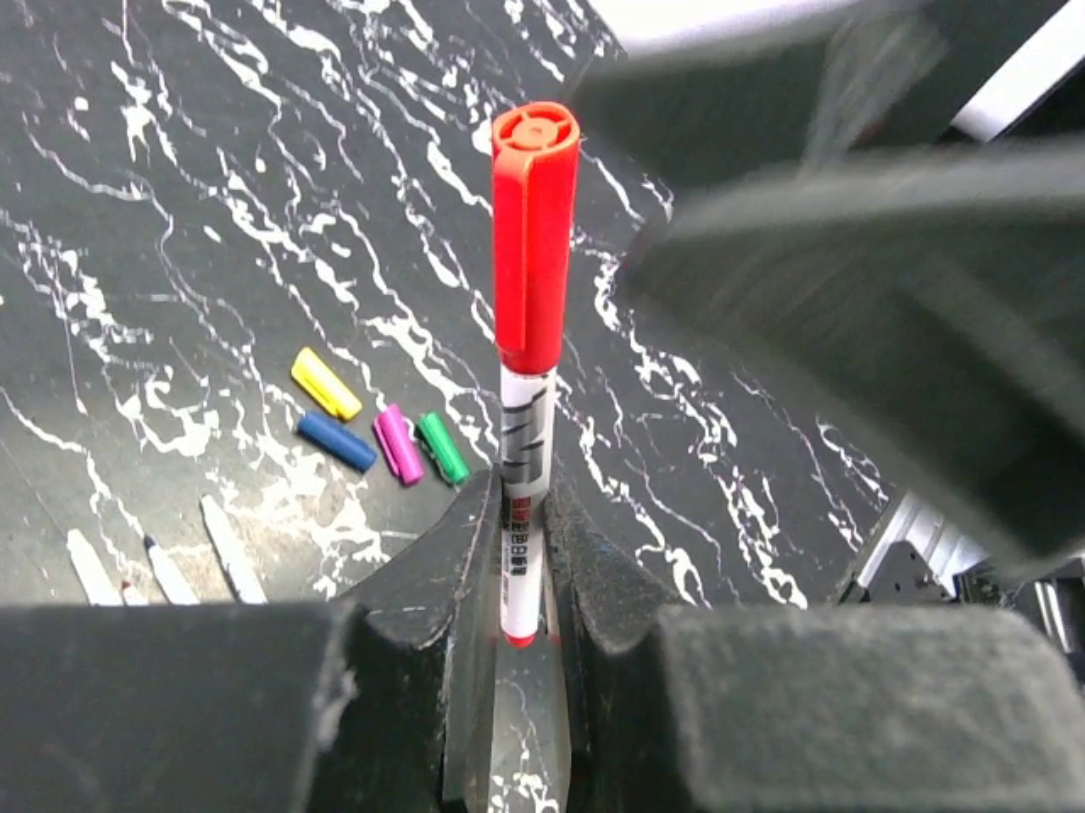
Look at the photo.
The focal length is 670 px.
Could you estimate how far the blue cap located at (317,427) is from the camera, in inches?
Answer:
The camera is 13.0 in from the blue cap located at (317,427).
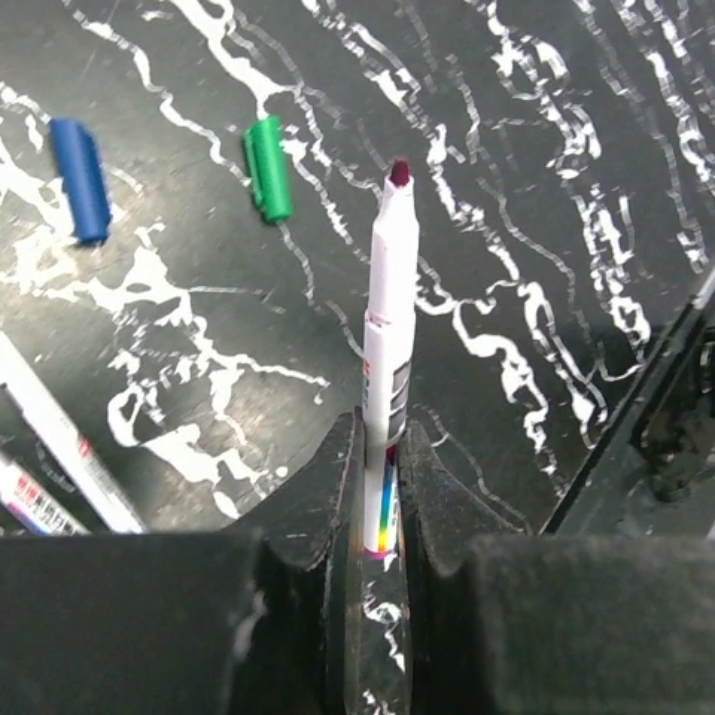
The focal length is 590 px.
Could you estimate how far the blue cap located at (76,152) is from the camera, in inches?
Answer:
The camera is 8.0 in from the blue cap located at (76,152).
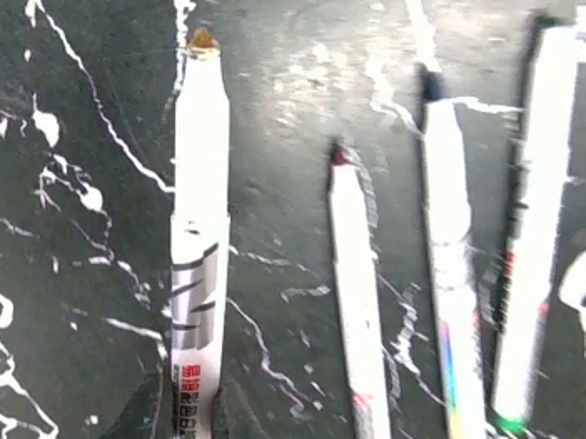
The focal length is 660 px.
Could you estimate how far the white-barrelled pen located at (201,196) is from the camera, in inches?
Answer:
The camera is 4.3 in from the white-barrelled pen located at (201,196).
